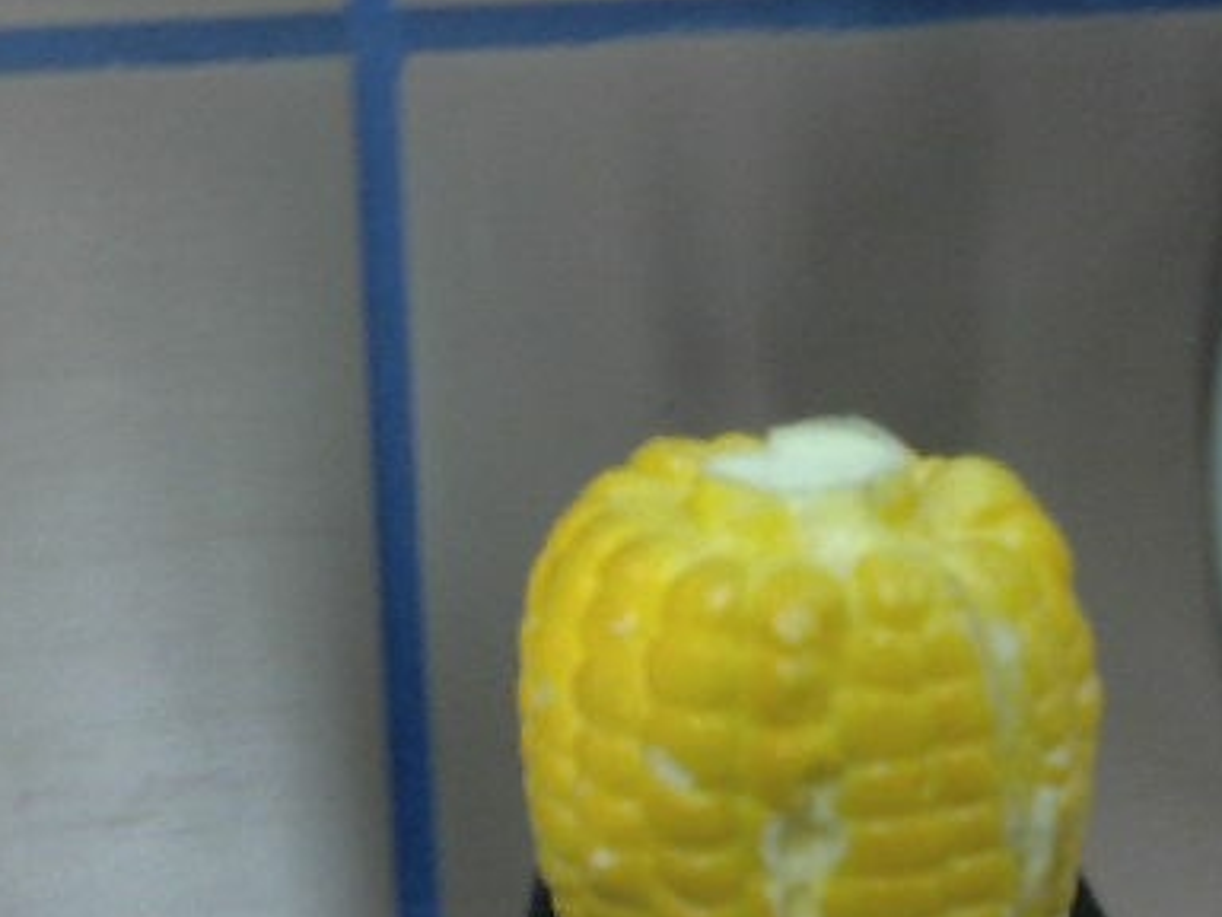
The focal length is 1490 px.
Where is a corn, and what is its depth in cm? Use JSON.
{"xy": [813, 689], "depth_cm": 11.4}
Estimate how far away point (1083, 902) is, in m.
0.134
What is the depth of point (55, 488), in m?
0.307
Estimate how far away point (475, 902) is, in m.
0.320
